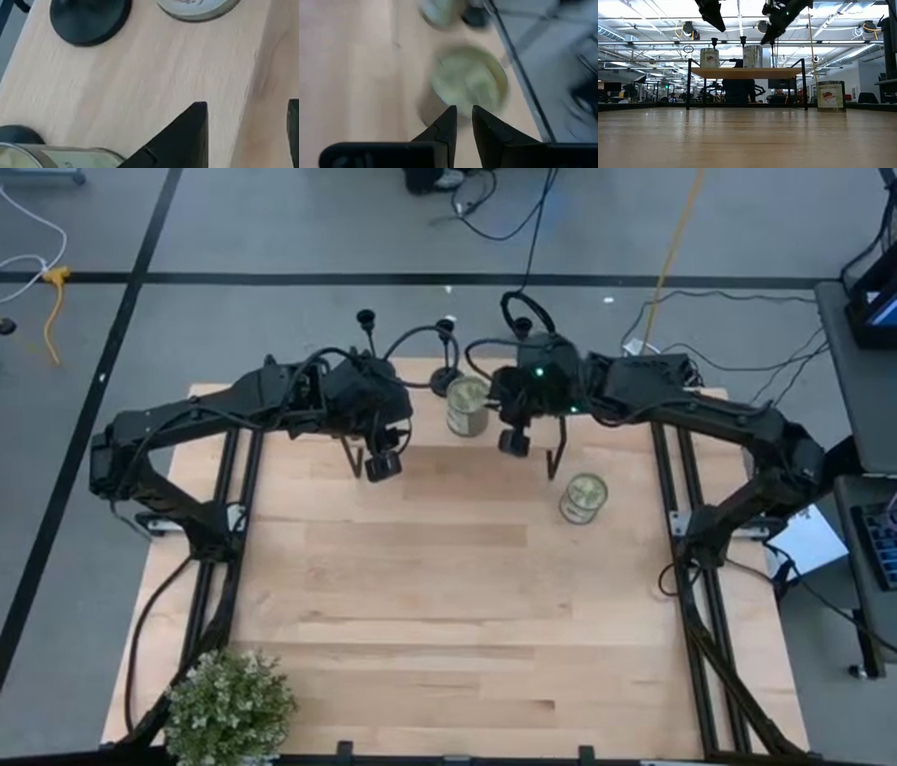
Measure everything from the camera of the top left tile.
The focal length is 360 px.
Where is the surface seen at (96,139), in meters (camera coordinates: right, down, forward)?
(-0.035, 0.038, 0.265)

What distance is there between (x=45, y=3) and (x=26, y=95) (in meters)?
0.078

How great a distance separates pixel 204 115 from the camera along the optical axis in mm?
94

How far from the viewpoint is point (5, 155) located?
0.657 feet

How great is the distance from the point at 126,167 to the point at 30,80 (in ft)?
0.807

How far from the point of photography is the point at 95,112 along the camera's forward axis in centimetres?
26.9

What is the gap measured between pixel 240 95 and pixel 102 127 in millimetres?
99

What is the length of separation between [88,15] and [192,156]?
222 mm

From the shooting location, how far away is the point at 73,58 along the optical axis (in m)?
0.288

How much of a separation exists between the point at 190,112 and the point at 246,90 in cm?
14.5

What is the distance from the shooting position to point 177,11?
0.794 ft

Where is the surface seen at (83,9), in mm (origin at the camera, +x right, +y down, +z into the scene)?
(-48, -56, 280)

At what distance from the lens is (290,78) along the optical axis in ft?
1.181

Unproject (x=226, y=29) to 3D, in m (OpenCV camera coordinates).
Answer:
(0.053, -0.037, 0.241)

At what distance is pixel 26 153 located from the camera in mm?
186

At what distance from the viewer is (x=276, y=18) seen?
38.0 cm

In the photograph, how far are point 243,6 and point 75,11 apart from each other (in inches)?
4.98

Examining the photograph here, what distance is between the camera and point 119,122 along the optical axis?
260 mm
